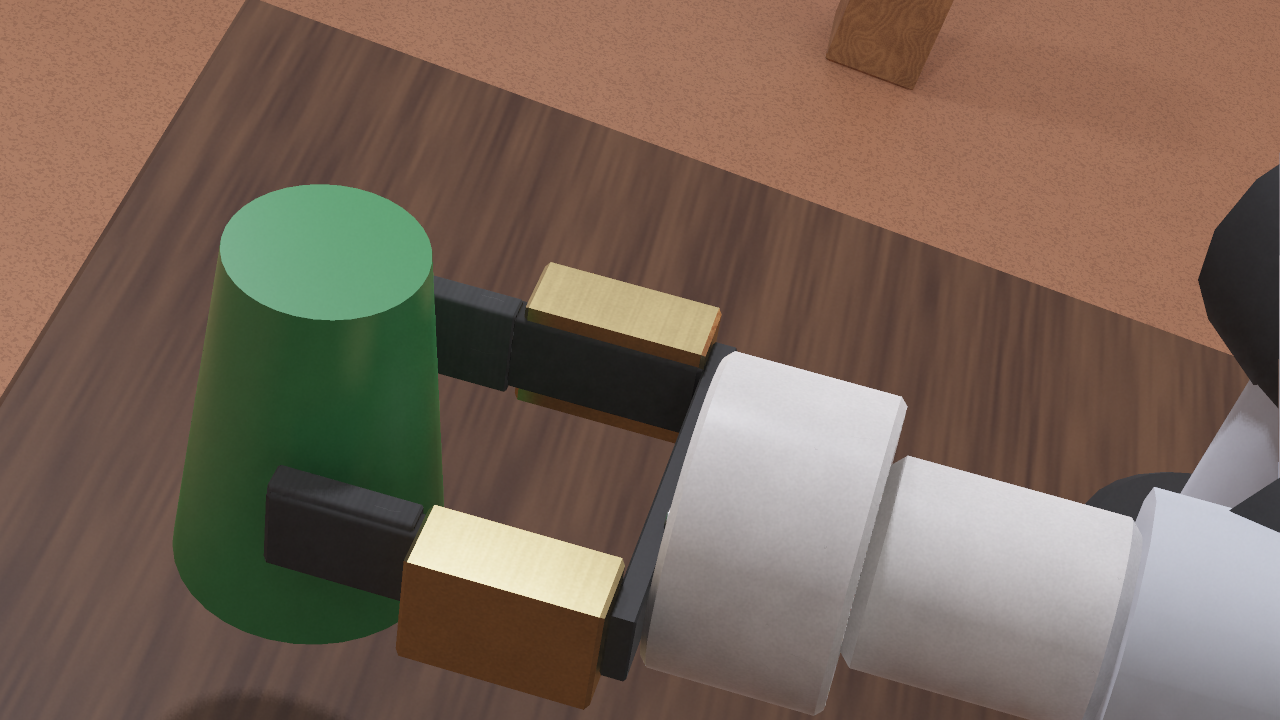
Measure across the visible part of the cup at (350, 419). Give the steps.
Actual size ≈ 5.6 cm
Endpoints: (195, 395), (440, 434)
Apparent size = √((440 − 195)² + (434 − 395)²) = 248 px
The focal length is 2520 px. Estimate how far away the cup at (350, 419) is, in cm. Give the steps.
Distance from the camera = focal length × actual size / apparent size = 2520 × 5.6 / 248 = 56.9 cm
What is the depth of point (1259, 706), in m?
0.53
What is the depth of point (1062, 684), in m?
0.54
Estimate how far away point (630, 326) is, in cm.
59.2
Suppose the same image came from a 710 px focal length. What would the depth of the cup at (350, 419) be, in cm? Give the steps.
Distance from the camera = focal length × actual size / apparent size = 710 × 5.6 / 248 = 16.0 cm
